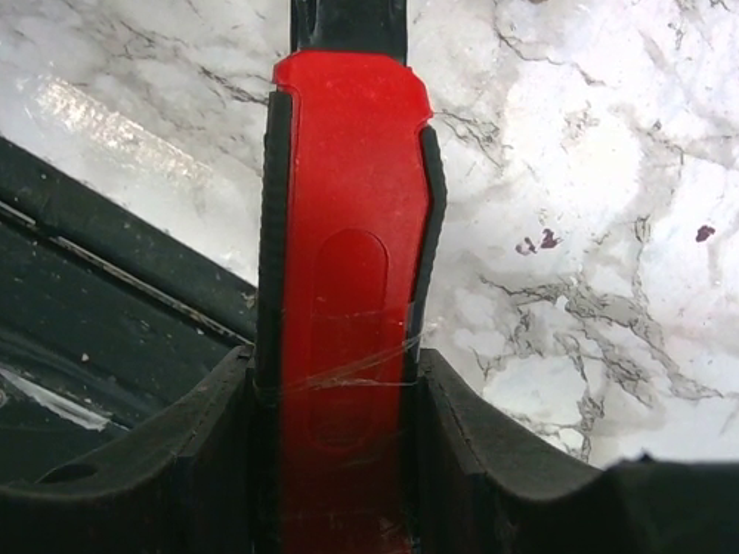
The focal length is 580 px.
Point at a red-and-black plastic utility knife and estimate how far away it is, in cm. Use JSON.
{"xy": [355, 188], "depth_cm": 10.5}
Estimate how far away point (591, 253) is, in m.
0.275
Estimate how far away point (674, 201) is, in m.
0.271
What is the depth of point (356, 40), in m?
0.109
